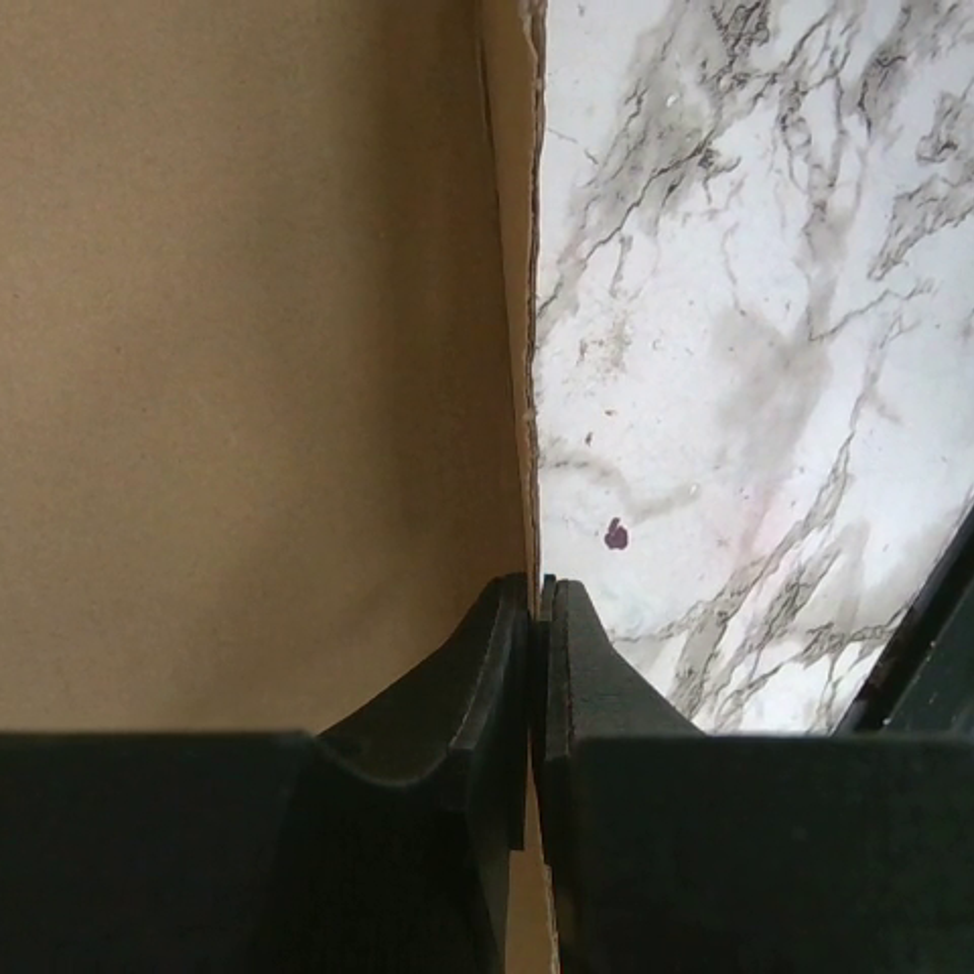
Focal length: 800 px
what's the forward distance to the cardboard at (218, 441) from the fingertips along the approach axis
Give it in cm. Tell me briefly.
Close to 2.2 cm.
